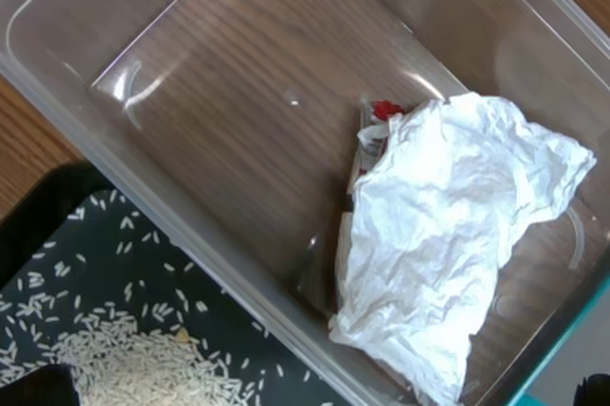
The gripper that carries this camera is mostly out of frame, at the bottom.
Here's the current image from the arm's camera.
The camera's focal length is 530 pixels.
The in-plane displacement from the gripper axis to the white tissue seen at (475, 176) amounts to 0.078 meters right and 0.033 meters down.
